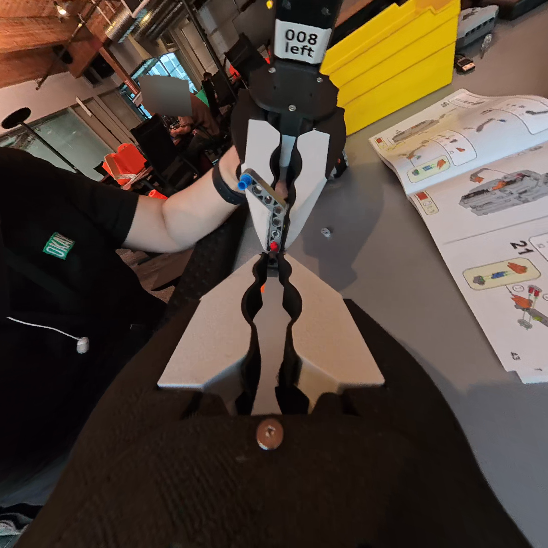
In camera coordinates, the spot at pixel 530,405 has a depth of 11.2 centimetres.
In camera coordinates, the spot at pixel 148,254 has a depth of 282.3 centimetres.
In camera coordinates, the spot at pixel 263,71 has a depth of 18.7 centimetres.
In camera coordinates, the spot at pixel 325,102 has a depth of 18.5 centimetres.
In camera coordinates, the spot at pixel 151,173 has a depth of 247.8 centimetres.
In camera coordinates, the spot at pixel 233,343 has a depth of 7.6 centimetres.
